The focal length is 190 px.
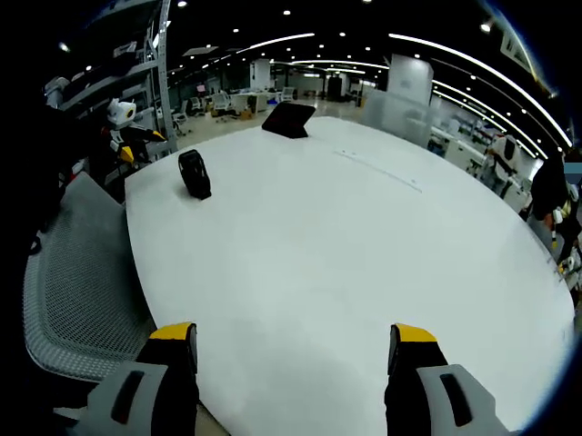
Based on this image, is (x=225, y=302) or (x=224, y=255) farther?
(x=224, y=255)

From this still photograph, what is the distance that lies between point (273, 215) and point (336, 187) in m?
0.146

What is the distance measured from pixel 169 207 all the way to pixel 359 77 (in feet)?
20.925

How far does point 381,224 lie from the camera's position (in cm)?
28.9

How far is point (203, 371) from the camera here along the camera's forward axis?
137mm

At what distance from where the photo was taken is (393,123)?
92.1cm

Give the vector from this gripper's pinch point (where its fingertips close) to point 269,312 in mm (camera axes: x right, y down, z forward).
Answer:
(-29, 25, 63)

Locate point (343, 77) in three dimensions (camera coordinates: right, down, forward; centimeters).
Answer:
(151.2, -464.8, 434.3)

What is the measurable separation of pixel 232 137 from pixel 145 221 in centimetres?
46.3

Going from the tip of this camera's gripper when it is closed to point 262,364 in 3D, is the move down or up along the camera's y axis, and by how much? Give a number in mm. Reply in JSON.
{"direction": "down", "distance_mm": 65}

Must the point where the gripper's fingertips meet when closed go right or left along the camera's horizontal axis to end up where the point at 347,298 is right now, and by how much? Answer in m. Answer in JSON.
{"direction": "right", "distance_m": 0.057}

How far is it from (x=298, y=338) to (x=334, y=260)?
108 millimetres

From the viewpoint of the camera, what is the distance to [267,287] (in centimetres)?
21.1

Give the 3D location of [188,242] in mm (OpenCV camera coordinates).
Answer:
(-154, 18, 253)

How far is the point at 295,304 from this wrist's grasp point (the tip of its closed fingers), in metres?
0.073

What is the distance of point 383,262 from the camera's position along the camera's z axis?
0.237 m

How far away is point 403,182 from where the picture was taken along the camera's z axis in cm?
40.5

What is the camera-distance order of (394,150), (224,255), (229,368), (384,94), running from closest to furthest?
(229,368) → (224,255) → (394,150) → (384,94)

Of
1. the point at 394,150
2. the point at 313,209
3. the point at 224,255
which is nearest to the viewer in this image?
the point at 224,255

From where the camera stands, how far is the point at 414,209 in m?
0.326

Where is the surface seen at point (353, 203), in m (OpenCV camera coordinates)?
(0.106, -0.049, 0.328)

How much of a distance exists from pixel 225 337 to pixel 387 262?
0.721ft

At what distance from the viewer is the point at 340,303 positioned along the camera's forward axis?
197 millimetres

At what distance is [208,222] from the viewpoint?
0.935 feet

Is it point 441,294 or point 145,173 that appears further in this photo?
point 145,173

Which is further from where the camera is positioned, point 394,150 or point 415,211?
point 394,150

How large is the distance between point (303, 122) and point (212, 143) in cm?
32.9
